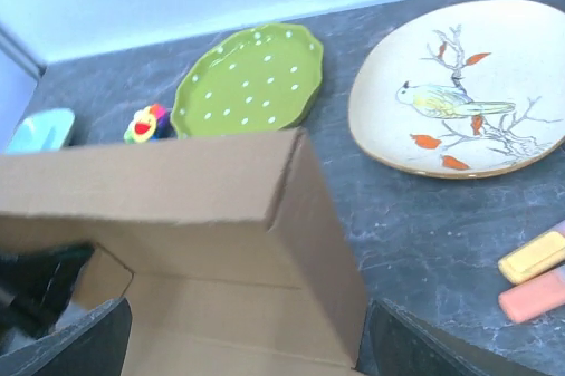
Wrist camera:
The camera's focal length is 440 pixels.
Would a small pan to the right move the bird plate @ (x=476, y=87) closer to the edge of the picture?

no

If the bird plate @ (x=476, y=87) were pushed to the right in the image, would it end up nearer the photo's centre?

no

